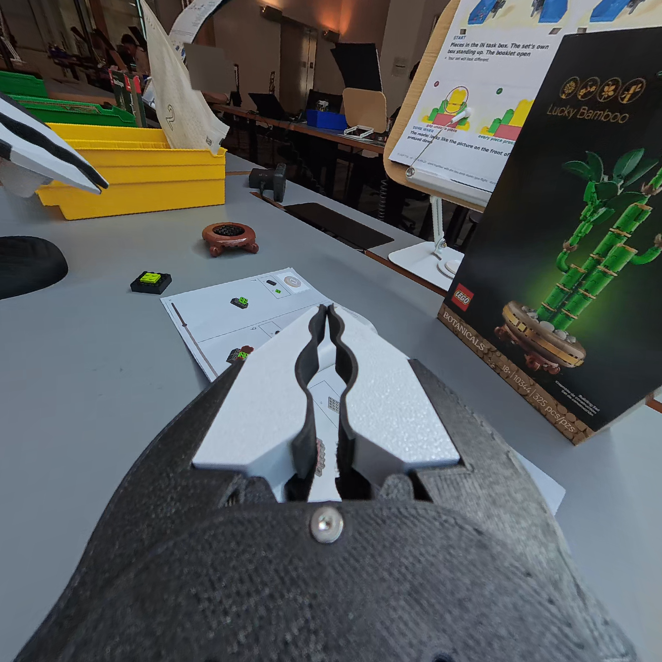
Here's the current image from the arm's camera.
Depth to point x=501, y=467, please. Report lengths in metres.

approx. 0.063 metres

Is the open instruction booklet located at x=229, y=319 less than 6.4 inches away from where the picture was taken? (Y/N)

N

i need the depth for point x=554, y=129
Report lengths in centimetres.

approx. 21.5 centimetres

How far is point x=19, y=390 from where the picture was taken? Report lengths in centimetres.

approx. 21.6 centimetres

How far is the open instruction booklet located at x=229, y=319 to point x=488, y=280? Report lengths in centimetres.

approx. 28.2 centimetres

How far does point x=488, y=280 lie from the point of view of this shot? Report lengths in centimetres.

approx. 29.0 centimetres

